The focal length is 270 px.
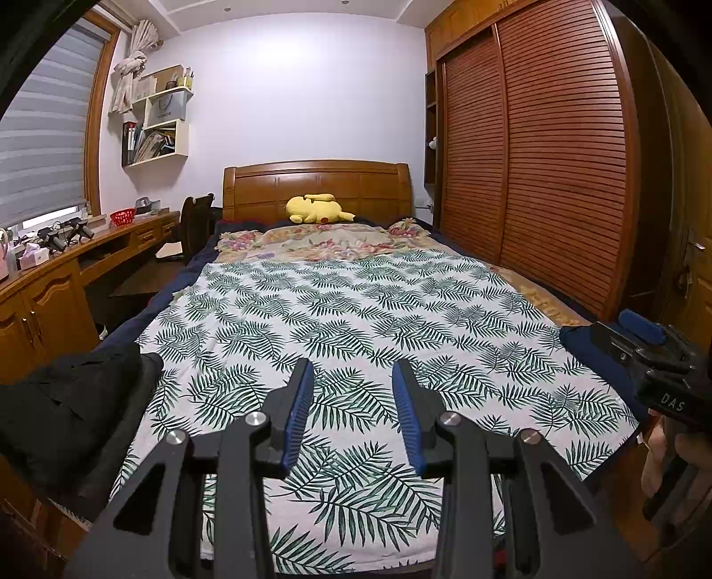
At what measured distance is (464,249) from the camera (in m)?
1.565

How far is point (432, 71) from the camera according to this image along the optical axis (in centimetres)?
161.5

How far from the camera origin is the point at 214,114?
161.1cm

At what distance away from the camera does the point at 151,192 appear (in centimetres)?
172.8

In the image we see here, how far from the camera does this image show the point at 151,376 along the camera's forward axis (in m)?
0.419

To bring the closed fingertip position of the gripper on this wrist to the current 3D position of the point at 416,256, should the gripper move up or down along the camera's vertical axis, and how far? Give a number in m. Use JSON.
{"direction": "up", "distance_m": 0.220}

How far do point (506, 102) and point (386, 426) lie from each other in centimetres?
141.6

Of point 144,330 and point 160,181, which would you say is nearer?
point 144,330

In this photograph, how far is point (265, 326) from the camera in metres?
0.688

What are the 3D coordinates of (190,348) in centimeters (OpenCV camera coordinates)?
(-39.7, 12.7, 57.2)

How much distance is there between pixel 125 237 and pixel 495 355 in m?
1.841

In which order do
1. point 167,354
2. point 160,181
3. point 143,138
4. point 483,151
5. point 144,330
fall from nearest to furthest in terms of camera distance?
point 167,354 < point 144,330 < point 483,151 < point 143,138 < point 160,181

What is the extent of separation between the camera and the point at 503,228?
1171 mm

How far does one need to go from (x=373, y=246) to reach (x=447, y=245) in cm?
43.2

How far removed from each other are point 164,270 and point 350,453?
4.949 feet

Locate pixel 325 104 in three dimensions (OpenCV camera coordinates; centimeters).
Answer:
(-22.5, -150.8, 177.3)

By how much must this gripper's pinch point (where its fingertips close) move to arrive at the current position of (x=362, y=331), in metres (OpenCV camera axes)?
(0.022, 0.055, 0.555)

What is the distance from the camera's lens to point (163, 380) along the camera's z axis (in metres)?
0.453

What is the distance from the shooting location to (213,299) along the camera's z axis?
824 millimetres

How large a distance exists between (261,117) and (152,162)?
1.004 m

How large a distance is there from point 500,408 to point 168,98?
2538 millimetres

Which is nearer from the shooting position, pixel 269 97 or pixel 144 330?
pixel 144 330

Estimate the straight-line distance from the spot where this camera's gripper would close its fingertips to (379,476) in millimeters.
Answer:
271

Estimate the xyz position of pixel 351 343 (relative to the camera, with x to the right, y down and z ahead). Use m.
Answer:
(-0.004, 0.111, 0.633)

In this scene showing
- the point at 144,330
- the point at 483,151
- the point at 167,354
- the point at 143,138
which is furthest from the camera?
the point at 143,138

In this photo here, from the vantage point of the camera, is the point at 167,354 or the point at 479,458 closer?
the point at 479,458

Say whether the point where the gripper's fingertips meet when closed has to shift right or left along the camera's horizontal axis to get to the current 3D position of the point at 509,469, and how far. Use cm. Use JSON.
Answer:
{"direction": "right", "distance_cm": 4.8}
